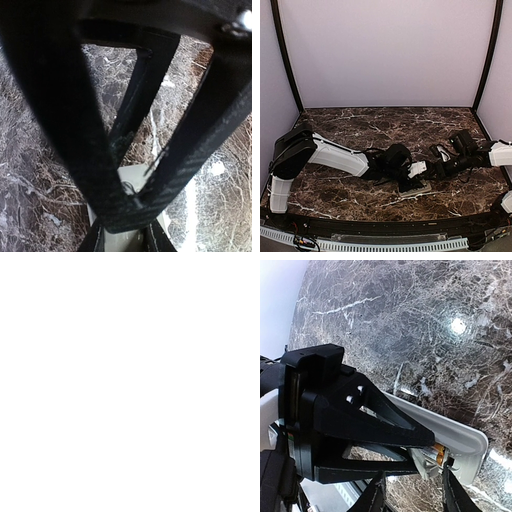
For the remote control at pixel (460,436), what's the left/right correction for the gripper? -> 3.7cm right.
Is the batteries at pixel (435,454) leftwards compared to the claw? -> no
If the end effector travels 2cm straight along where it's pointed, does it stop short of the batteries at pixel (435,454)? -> yes
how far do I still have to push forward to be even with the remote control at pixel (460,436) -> 4.3cm from the fingertips.
